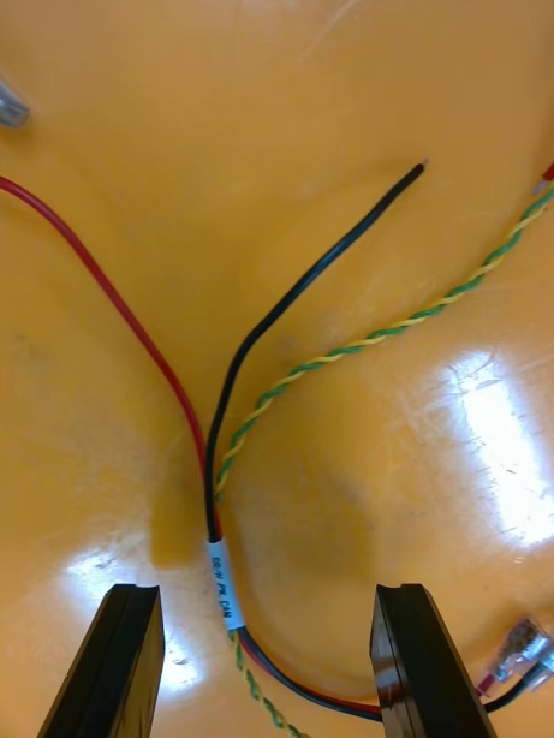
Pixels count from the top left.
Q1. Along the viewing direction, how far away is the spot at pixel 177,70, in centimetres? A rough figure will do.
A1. 8 centimetres

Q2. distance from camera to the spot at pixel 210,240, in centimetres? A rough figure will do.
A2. 9 centimetres

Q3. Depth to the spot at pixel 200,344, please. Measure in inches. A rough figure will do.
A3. 4 inches

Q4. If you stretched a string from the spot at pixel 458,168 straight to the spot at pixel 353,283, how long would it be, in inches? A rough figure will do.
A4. 1 inch

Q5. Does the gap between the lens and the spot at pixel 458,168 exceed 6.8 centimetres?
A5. yes

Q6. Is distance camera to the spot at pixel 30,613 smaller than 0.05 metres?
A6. no

